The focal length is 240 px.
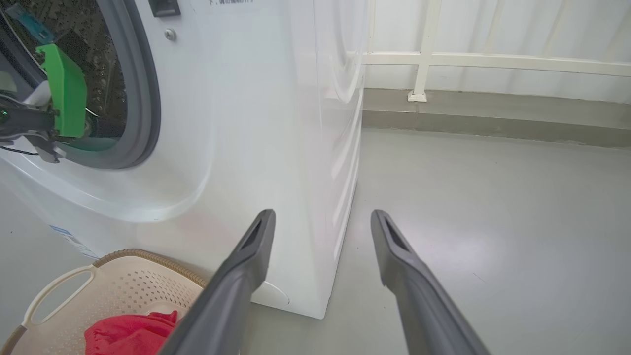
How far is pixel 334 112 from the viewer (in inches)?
10.49

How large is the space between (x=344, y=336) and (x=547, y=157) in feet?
2.715

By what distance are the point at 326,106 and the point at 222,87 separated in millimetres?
98

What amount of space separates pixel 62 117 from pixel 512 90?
127.0 cm

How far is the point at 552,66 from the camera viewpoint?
740 millimetres

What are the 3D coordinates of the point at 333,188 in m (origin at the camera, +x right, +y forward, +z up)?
(0.027, 0.321, -0.016)

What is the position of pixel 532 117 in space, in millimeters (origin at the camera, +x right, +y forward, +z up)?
(757, 807, 201)

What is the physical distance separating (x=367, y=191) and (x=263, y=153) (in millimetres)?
513

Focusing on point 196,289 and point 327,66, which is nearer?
point 327,66

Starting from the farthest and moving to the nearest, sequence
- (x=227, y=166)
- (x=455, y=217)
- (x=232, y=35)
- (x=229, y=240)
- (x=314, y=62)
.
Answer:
(x=455, y=217) > (x=229, y=240) > (x=227, y=166) > (x=314, y=62) > (x=232, y=35)

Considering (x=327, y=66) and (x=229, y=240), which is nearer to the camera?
(x=327, y=66)

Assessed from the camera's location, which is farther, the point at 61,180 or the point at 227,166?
the point at 61,180

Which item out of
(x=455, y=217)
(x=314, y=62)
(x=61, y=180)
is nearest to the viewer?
(x=314, y=62)

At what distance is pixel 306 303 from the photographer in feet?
1.143

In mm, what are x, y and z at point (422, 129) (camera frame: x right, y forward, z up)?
(399, 886, 171)

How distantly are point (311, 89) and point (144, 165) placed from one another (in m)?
0.226

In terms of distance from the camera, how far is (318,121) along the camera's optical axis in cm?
20.7

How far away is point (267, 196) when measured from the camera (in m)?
0.221

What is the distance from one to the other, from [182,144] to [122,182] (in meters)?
0.154

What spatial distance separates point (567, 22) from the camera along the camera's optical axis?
721mm

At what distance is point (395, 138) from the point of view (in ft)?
2.828

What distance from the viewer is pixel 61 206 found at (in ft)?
1.257

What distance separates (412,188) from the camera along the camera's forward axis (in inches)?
26.34
